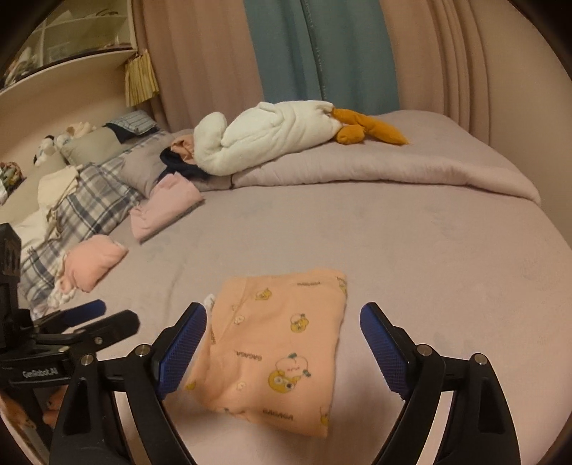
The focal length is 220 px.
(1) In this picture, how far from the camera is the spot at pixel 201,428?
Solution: 0.188 meters
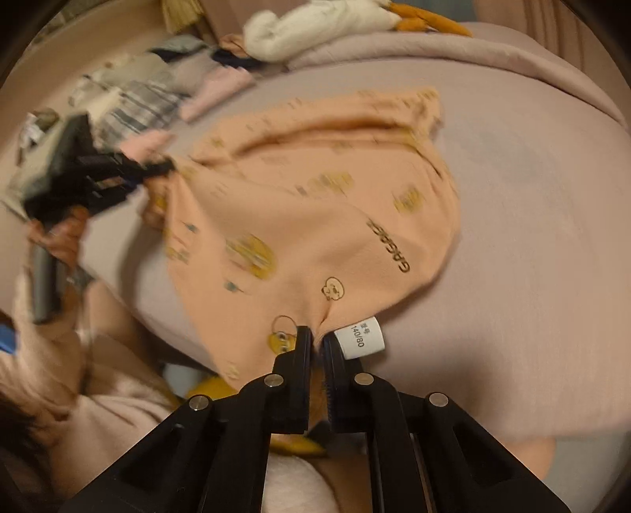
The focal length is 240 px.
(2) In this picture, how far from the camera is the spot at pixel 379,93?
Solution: 0.282 meters
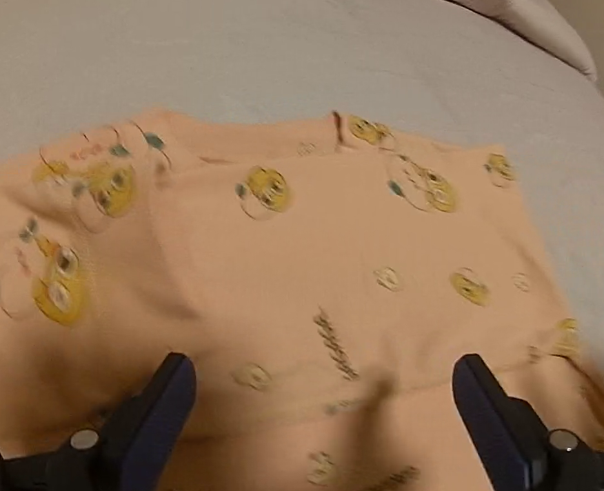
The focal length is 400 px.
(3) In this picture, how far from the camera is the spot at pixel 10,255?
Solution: 0.132 meters
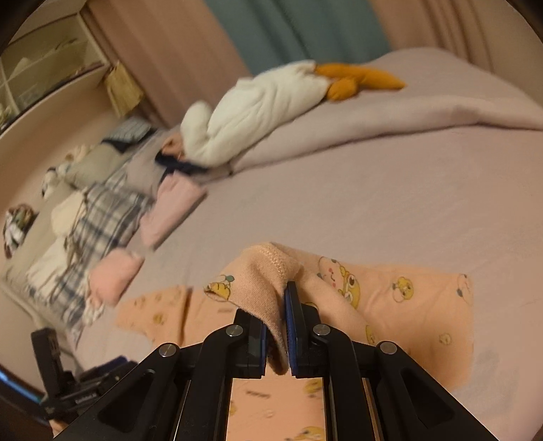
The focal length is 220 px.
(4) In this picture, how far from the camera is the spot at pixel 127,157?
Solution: 1.084 meters
